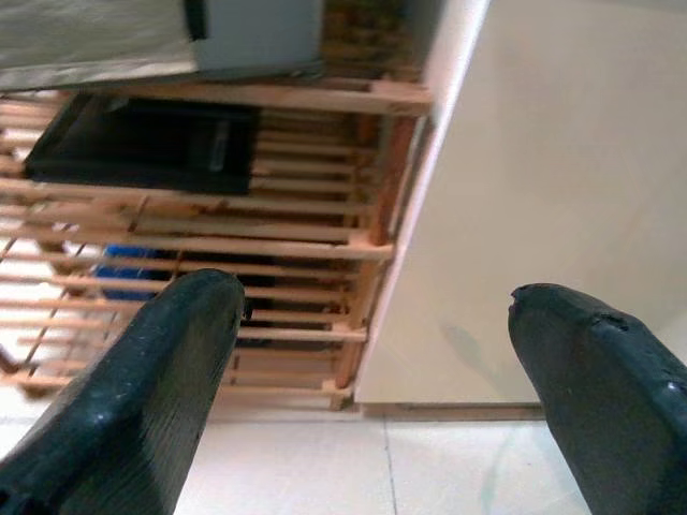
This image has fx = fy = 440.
Along the viewing direction, how far away is pixel column 331, row 364? [cm]
87.4 centimetres
is the camera less than 20 centimetres away from pixel column 601, row 33
Answer yes or no.
no
farther from camera: pixel column 444, row 170 or pixel column 87, row 303?
pixel column 87, row 303
Tell me the distance from the viewpoint to pixel column 411, row 295. [cm]
55.7 centimetres
Pixel column 213, row 145 is how far from pixel column 209, row 393? [cm]
50.7 centimetres
Pixel column 209, row 393 or pixel column 213, row 145: which one is nearer the camera?
pixel column 209, row 393
